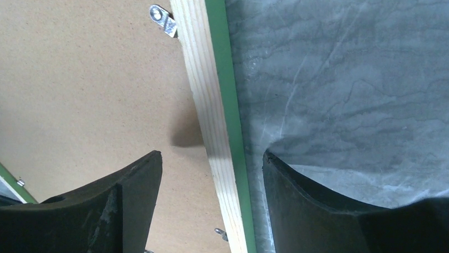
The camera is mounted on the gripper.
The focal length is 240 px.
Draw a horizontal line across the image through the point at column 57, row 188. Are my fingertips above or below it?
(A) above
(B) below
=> (A) above
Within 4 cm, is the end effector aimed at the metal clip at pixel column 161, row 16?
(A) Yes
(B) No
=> (B) No
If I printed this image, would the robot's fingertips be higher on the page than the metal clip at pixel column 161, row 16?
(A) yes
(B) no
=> (B) no
